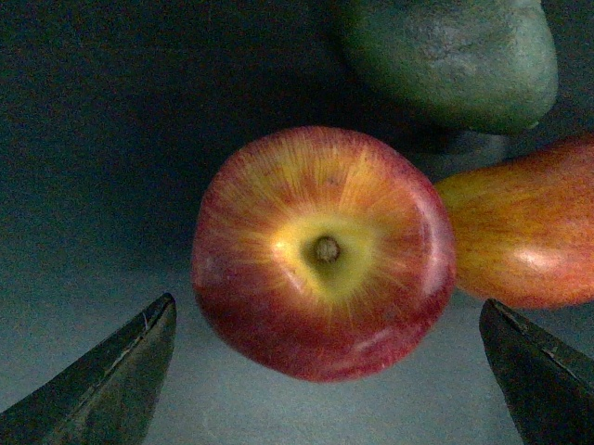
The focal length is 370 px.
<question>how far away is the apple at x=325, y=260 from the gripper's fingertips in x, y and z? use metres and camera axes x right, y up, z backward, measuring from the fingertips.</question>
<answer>(-0.001, 0.014, 0.006)</answer>
